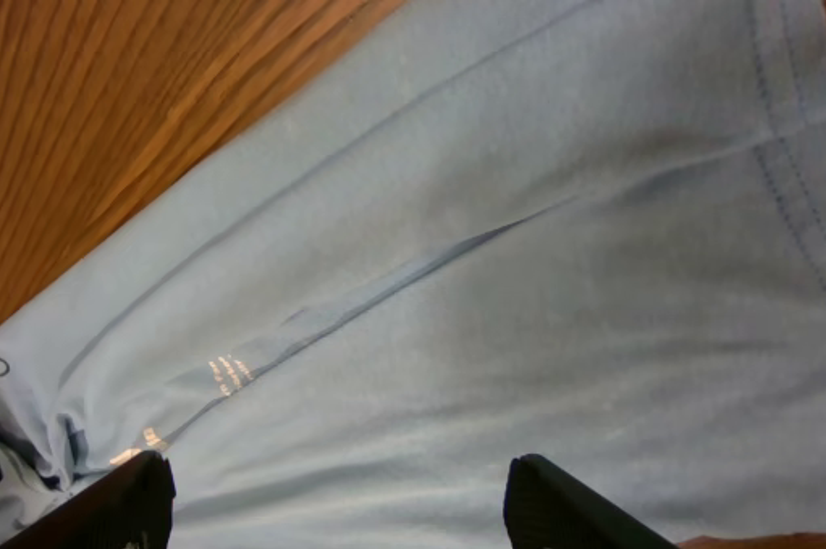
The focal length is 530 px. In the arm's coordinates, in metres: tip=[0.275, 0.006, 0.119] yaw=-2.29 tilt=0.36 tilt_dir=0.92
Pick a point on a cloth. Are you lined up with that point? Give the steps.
Cloth: at (506, 260)
Spot straight below the gripper: (456, 244)
Error right in the image ≈ 0.020 m
Error up in the image ≈ -0.004 m
Image right, in the arm's axes = (cos(yaw), sin(yaw)) = (cos(-2.29), sin(-2.29)) = (-0.659, -0.752)
Image up, in the arm's axes = (-sin(yaw), cos(yaw)) = (0.752, -0.659)
Move = error right · image right + error up · image up = 0.020 · (-0.659, -0.752) + (-0.004) · (0.752, -0.659) = (-0.016, -0.012) m
New position = tip + move = (0.275, 0.006) + (-0.016, -0.012) = (0.259, -0.006) m
Length of the move = √((-0.016)² + (-0.012)²) = 0.02000 m
Lined up (within 0.02 m)? 0.02000 ≥ 0.02, so no
